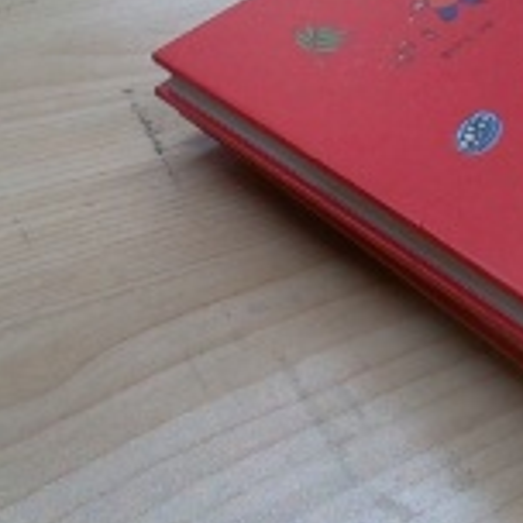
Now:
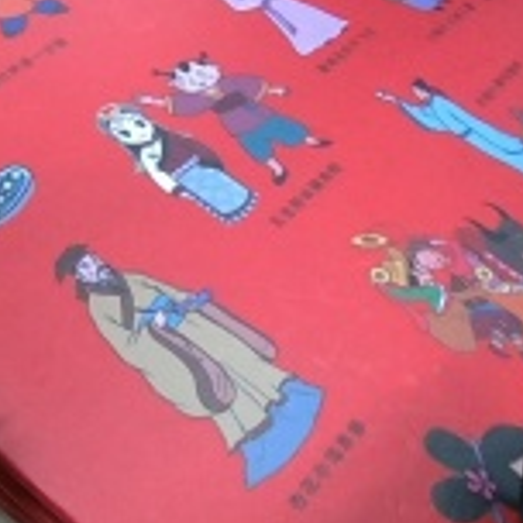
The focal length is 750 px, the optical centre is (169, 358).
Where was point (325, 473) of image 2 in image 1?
out of view
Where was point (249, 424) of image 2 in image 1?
out of view
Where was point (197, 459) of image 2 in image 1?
out of view
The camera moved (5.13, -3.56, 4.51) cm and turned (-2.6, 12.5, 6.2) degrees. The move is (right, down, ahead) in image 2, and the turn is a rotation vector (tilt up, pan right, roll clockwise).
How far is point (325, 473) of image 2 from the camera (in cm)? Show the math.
In image 1: out of view, so can't triangulate
Depth ≈ 9.3 cm
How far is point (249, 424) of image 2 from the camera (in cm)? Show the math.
In image 1: out of view, so can't triangulate
Depth ≈ 9.6 cm
